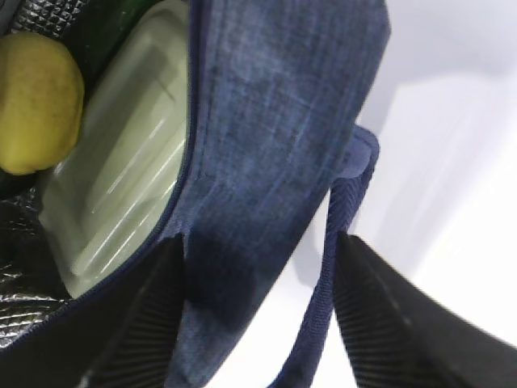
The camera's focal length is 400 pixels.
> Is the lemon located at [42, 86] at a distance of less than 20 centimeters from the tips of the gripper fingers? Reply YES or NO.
YES
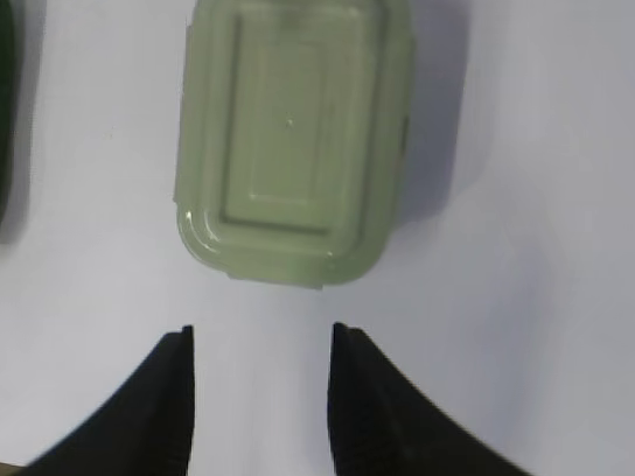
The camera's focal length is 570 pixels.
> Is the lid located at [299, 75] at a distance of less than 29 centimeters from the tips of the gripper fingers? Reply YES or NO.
YES
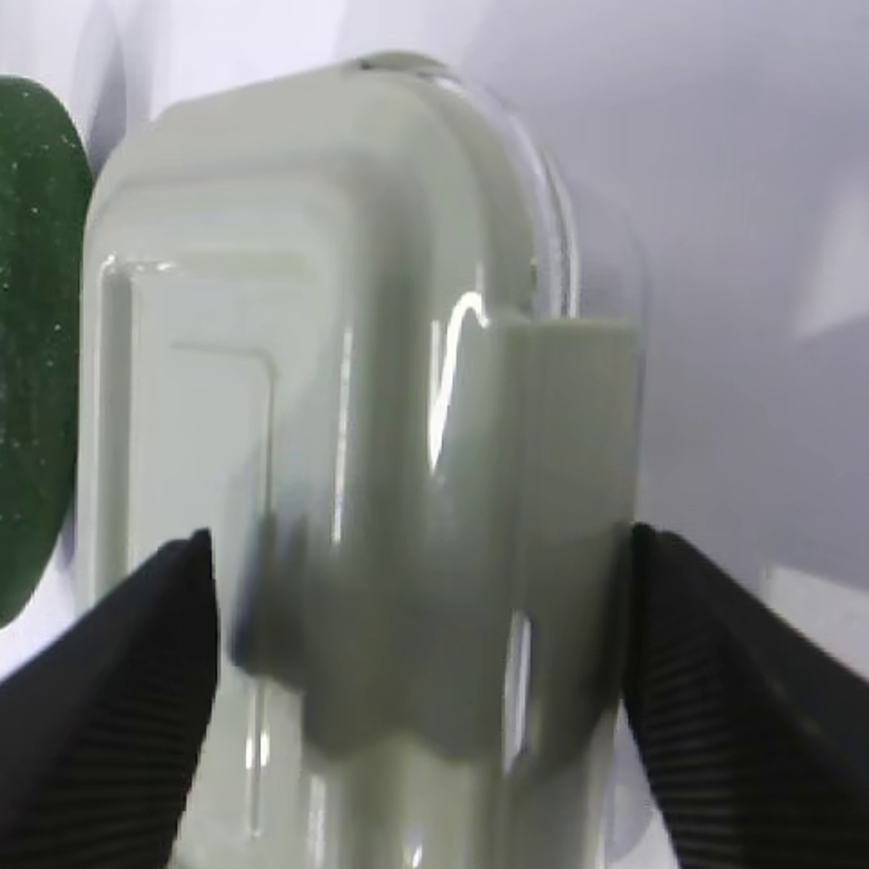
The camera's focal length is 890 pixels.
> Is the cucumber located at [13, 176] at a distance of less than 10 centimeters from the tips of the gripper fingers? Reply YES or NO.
NO
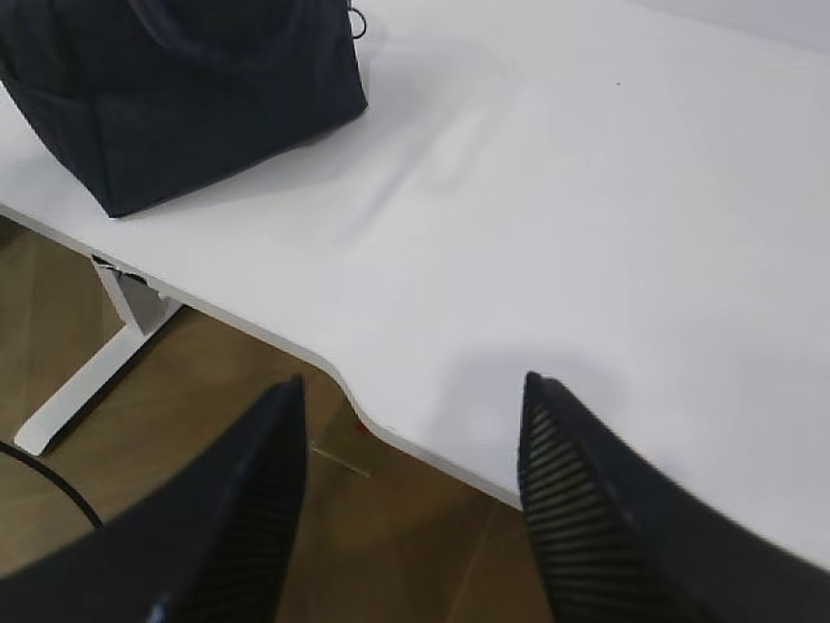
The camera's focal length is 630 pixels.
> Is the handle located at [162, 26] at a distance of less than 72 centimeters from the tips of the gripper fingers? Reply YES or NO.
YES
